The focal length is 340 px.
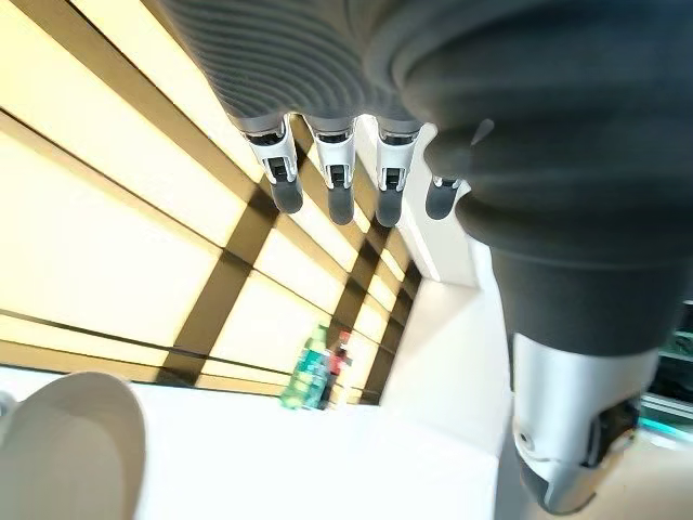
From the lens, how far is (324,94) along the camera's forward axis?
101mm

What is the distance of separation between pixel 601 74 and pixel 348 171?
0.429 ft

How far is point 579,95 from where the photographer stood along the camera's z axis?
0.171 ft

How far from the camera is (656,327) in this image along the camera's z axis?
7.6 cm

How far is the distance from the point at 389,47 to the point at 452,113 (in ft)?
0.070

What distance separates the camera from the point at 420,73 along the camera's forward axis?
0.072 meters

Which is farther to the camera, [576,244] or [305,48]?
[305,48]

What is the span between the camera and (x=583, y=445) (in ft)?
0.308

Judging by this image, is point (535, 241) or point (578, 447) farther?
point (578, 447)

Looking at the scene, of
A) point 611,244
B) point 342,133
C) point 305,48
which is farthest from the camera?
point 342,133

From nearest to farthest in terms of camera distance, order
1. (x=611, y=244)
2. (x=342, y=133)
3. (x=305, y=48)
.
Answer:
(x=611, y=244) < (x=305, y=48) < (x=342, y=133)

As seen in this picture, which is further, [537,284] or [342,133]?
[342,133]

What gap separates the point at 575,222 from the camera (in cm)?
6.2

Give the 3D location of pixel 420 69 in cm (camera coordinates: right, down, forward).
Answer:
(1.4, -4.4, 7.2)

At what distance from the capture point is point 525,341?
0.298 ft

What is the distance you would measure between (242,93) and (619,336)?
117mm

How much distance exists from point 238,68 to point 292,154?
5.6 cm

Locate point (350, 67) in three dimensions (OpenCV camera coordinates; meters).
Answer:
(-0.001, -0.056, 0.091)

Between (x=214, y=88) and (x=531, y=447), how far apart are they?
146 mm

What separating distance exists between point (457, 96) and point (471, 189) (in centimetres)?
1.9

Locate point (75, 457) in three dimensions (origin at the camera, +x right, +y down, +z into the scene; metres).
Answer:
(-0.217, 0.139, 0.263)

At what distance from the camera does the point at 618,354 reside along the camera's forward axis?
2.98 inches

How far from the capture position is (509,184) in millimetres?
65
